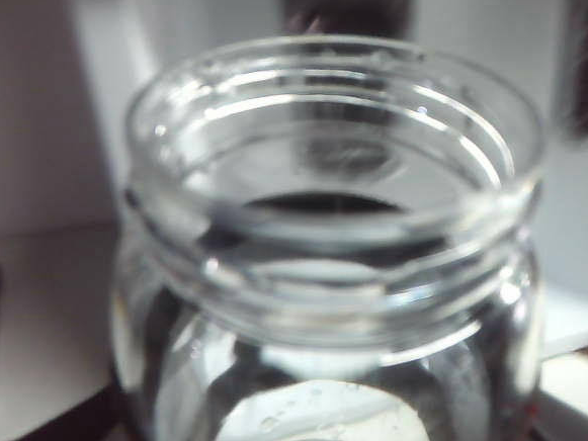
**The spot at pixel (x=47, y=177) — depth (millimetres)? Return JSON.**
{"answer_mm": 396}

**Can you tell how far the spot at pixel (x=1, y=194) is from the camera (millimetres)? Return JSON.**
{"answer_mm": 394}

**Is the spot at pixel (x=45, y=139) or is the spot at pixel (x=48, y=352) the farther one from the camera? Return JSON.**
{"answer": "spot at pixel (x=45, y=139)"}

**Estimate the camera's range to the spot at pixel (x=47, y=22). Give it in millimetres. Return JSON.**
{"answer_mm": 338}

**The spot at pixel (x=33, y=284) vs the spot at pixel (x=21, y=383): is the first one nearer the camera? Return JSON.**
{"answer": false}

